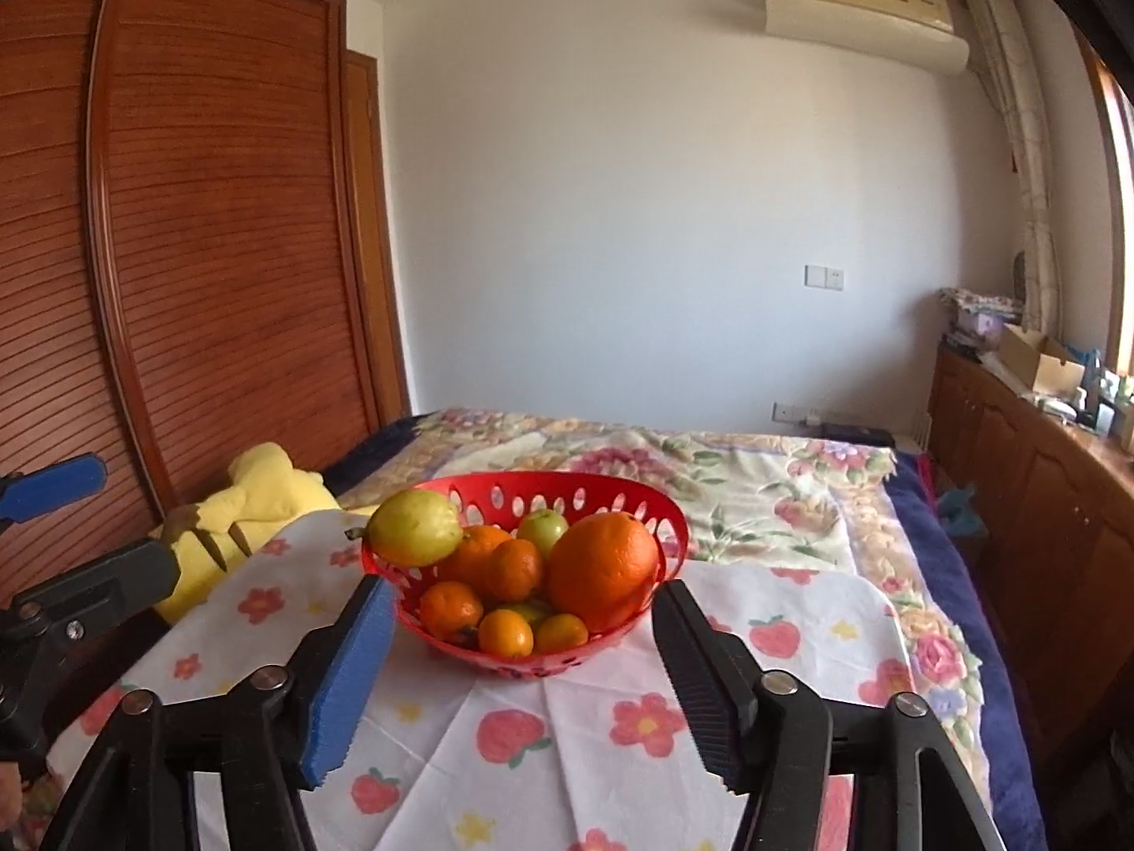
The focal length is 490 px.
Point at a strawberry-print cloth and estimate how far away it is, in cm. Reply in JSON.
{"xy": [535, 770], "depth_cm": 27.6}
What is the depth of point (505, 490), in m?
0.469
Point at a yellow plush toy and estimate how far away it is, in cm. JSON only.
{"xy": [251, 509], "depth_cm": 69.3}
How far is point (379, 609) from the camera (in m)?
0.110
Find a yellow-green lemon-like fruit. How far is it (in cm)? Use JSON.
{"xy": [416, 537], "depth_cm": 34.1}
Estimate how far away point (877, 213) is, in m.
1.371
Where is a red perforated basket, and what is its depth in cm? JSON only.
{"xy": [614, 496], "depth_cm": 43.8}
